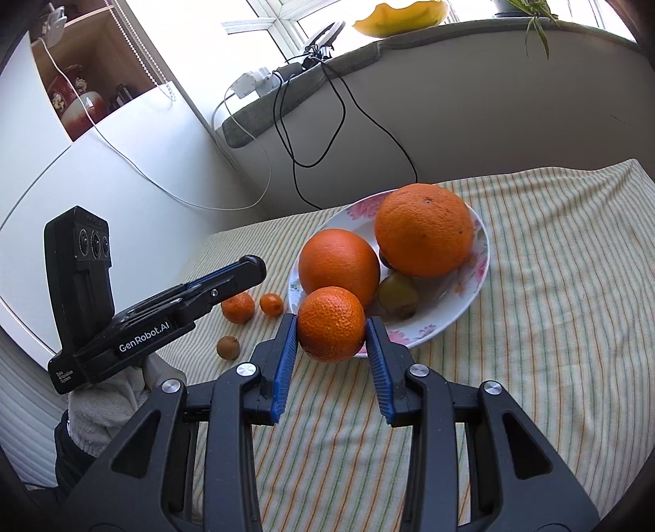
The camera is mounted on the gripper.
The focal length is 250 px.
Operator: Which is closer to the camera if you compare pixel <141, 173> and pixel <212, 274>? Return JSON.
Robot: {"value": "pixel <212, 274>"}
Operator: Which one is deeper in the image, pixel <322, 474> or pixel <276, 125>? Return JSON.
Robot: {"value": "pixel <276, 125>"}
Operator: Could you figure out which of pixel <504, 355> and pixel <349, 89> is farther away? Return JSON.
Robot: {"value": "pixel <349, 89>"}
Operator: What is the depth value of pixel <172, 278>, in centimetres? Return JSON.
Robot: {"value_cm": 46.4}
